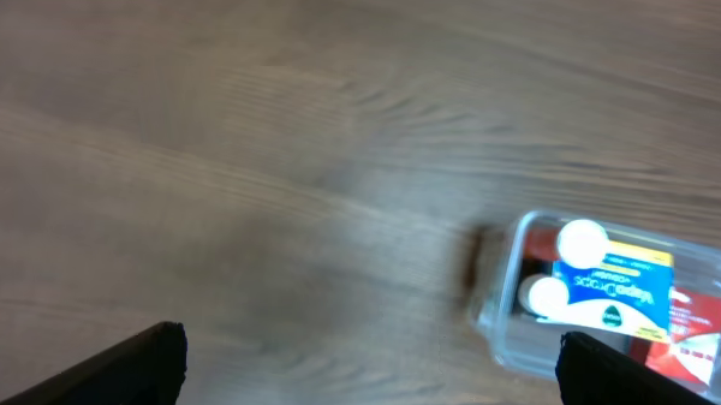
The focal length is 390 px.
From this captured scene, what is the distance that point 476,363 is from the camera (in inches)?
15.52

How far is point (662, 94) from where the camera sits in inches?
16.98

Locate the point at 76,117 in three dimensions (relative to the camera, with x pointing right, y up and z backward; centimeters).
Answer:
(-28.4, 8.5, -39.5)

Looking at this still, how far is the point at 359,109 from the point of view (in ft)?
1.348

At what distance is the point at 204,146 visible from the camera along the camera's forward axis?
0.399m

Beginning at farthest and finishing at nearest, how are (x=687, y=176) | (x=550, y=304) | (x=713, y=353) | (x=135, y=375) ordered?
(x=687, y=176) → (x=713, y=353) → (x=550, y=304) → (x=135, y=375)

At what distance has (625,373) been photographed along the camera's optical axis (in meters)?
0.070

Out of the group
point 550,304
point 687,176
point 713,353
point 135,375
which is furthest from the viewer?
point 687,176

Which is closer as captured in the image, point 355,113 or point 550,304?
point 550,304

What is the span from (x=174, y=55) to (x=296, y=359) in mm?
333

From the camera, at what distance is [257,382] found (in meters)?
0.382

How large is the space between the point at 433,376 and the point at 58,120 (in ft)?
1.493

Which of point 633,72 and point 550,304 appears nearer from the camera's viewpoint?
point 550,304

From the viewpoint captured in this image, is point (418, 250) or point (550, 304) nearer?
point (550, 304)

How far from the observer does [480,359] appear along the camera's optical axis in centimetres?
39.5

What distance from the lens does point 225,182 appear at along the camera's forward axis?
0.397 m

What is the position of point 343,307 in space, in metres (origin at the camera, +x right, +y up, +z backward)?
(-0.017, -0.105, -0.392)

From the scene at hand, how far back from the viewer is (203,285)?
0.387 metres

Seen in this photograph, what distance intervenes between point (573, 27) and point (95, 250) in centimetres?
55.8

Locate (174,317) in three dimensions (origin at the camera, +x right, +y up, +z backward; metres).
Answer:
(-0.181, -0.113, -0.383)

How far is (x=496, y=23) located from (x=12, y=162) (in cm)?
51.8

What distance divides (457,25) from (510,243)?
10.01 inches

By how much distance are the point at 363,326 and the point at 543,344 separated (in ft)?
0.625
